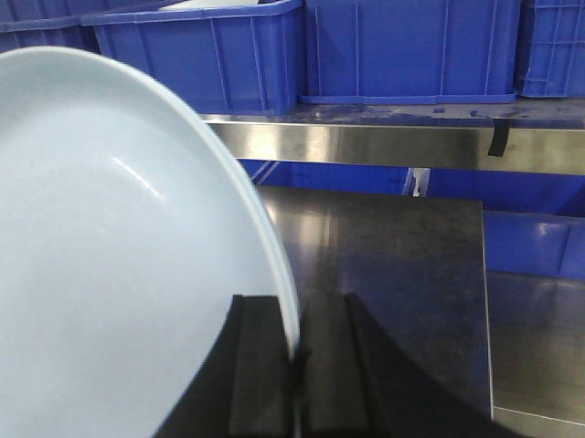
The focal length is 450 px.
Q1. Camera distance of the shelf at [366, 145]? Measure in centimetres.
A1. Depth: 62.0cm.

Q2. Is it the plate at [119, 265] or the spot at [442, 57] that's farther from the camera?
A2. The spot at [442, 57], I'd say.

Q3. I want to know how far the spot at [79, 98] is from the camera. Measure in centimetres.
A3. It's roughly 15.9cm from the lens.

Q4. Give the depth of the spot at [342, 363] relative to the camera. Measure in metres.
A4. Roughly 0.089m.

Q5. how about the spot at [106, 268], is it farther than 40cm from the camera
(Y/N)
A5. N

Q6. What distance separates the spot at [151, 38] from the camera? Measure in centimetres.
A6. Around 73.0cm.

